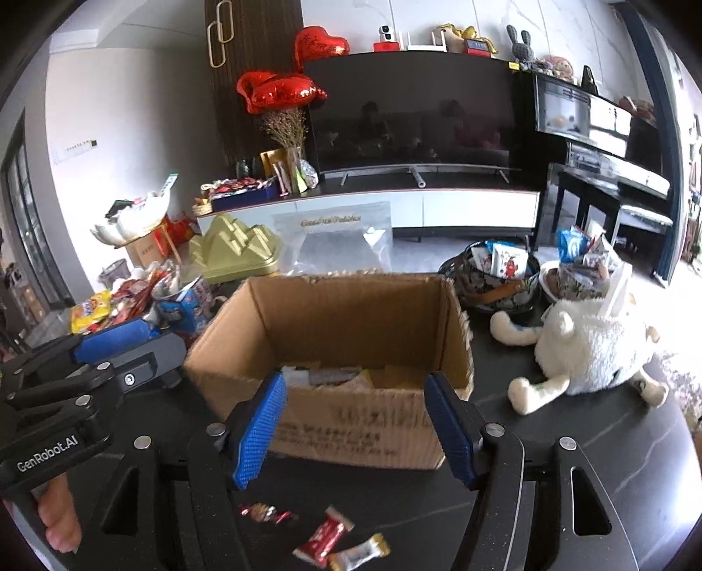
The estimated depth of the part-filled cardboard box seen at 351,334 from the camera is 0.334 metres.
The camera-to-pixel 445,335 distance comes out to 0.271 metres.
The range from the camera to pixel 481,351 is 0.372 metres.
